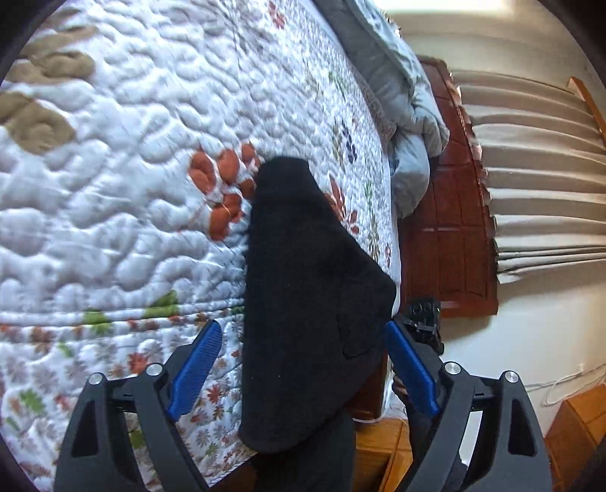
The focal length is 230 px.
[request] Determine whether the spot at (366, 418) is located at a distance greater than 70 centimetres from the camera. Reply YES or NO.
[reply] YES
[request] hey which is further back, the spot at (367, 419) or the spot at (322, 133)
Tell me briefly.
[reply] The spot at (367, 419).
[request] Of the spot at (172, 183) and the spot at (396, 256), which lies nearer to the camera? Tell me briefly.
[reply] The spot at (172, 183).
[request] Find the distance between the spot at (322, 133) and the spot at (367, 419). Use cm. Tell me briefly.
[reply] approx 118.5 centimetres
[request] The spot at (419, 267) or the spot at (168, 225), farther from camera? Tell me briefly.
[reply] The more distant is the spot at (419, 267).
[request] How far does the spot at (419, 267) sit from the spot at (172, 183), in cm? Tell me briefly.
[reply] It's about 117.1 centimetres.
